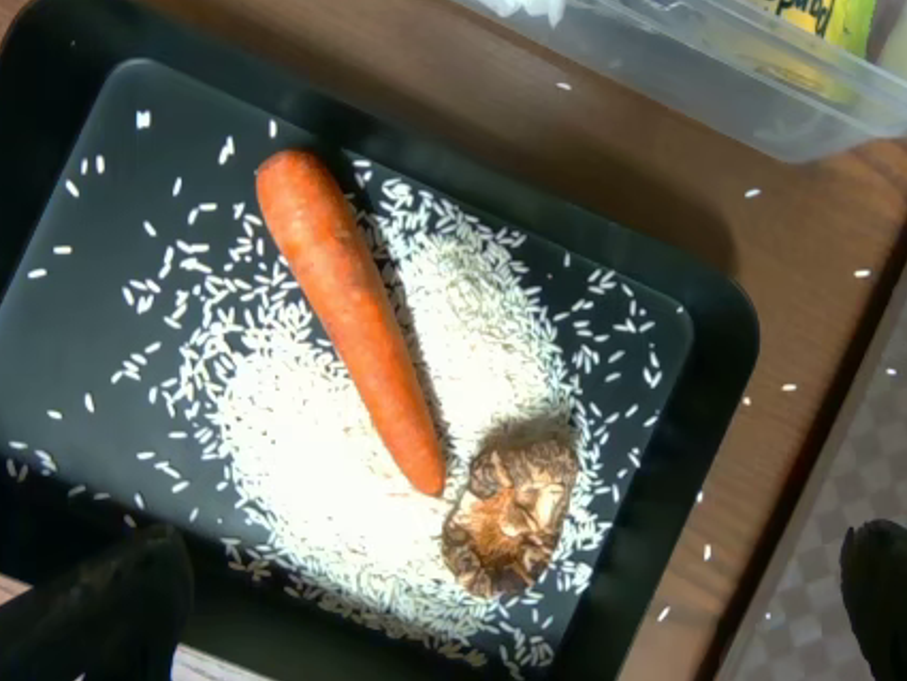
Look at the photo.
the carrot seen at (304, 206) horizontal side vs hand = left
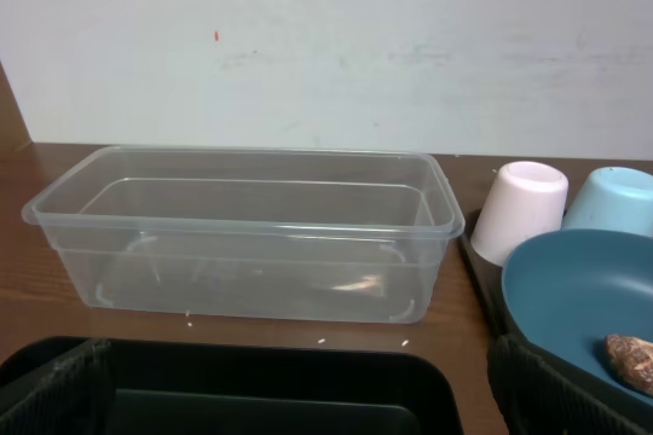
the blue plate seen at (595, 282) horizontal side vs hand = right
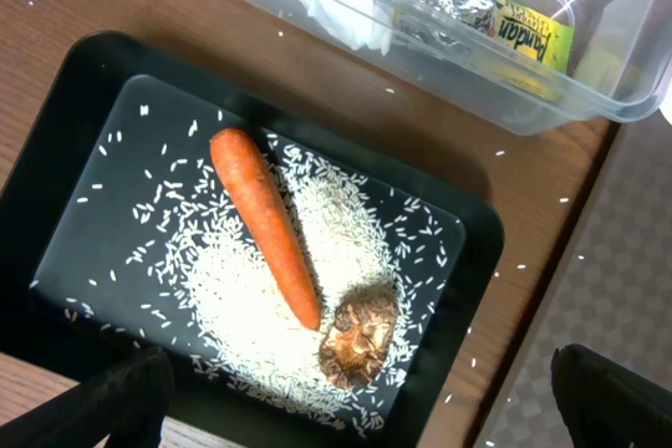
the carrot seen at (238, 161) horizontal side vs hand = left
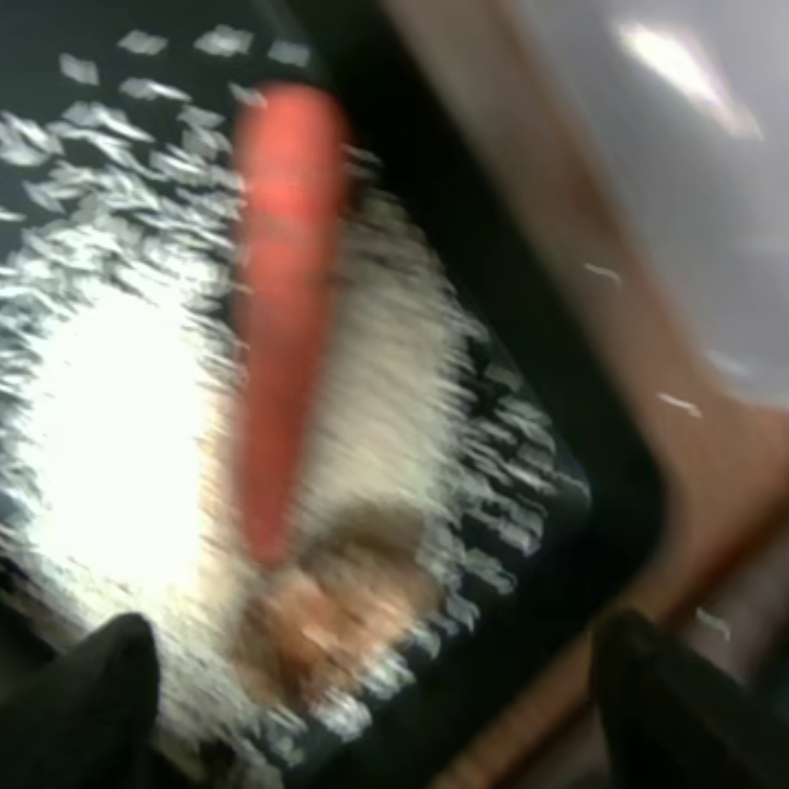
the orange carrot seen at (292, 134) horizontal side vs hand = left
